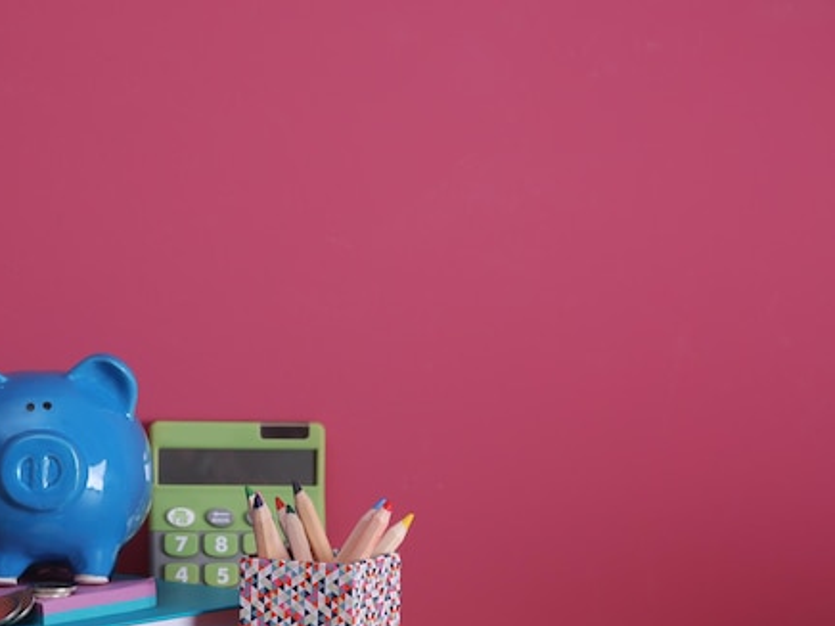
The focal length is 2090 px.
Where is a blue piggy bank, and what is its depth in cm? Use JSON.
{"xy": [43, 466], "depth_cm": 117.2}
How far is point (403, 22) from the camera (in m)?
1.347
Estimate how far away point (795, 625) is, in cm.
134.4
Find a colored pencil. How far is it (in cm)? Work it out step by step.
Location: (313, 525)
Edge pixels: (295, 483), (328, 561)
Size in pixels = √((328 − 295)² + (561 − 483)²) = 85 px
True size ≈ 4.7 cm
Depth = focal length × true size ÷ size in pixels = 2090 × 4.7 ÷ 85 = 115.6 cm
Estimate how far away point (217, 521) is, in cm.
130.6
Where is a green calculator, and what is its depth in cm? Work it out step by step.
Location: (219, 491)
Edge pixels: (150, 558), (315, 422)
Size in pixels = √((315 − 150)² + (558 − 422)²) = 214 px
True size ≈ 13.5 cm
Depth = focal length × true size ÷ size in pixels = 2090 × 13.5 ÷ 214 = 131.8 cm
